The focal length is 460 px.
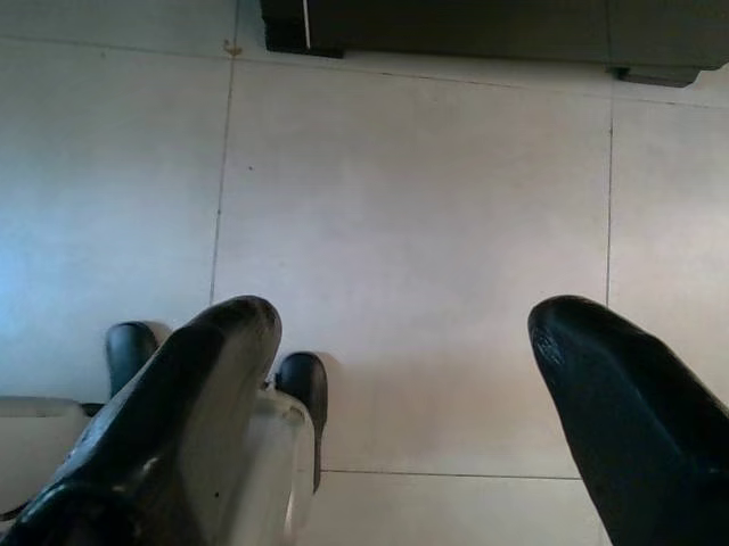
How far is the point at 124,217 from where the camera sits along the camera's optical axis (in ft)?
2.009

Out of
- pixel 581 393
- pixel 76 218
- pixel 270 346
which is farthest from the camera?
pixel 76 218

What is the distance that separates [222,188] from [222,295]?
14.6cm

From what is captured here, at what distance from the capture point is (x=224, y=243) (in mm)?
628

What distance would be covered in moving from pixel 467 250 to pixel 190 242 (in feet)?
1.253

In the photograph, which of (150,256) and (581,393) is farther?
(150,256)

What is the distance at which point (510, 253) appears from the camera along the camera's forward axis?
0.651 meters

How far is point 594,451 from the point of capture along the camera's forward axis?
3.07 inches

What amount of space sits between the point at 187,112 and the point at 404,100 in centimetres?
29.4

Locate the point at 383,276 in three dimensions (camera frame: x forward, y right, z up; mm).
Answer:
(640, 28, -18)

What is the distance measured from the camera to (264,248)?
0.633m

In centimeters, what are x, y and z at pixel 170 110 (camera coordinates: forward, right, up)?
(61.0, -25.6, 20.4)

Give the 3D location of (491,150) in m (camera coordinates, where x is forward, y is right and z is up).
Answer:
(0.648, 0.181, 0.160)

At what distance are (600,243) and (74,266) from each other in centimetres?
73.2

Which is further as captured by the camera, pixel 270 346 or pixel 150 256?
pixel 150 256

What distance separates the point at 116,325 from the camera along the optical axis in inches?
24.03

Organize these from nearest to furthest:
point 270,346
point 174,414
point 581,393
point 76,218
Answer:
point 174,414
point 581,393
point 270,346
point 76,218

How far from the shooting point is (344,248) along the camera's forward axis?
639 millimetres

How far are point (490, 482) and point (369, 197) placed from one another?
43.3cm

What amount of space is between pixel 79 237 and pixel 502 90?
0.613 m

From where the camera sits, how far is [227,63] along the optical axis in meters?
0.613

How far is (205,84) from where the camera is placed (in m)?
0.612

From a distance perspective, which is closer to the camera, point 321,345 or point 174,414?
point 174,414
